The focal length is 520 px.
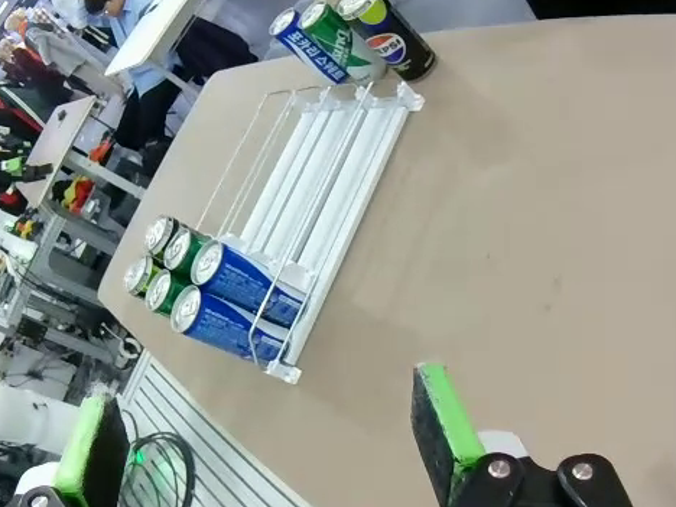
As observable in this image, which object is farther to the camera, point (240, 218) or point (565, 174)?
point (240, 218)

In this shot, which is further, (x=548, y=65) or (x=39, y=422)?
(x=39, y=422)

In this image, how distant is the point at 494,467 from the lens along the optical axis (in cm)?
9.7

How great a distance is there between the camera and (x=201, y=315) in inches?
20.14

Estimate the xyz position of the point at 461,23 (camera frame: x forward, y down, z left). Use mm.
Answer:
(2061, -976, -538)

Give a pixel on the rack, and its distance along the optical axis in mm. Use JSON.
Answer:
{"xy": [319, 165], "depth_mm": 712}

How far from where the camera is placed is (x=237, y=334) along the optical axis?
0.539 metres

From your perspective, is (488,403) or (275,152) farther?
(275,152)

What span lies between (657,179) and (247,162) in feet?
2.124

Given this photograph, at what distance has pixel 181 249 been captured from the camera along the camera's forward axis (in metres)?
0.581

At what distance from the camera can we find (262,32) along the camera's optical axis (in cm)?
322.7

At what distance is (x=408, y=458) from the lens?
0.446 m

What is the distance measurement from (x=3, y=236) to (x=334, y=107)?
241.7 centimetres

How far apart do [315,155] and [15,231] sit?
2.452 meters

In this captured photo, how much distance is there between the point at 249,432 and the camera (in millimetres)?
594

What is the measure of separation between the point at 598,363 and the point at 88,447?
37.3 centimetres

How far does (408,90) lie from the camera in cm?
62.0

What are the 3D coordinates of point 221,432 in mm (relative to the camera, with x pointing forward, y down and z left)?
(852, 309, 197)
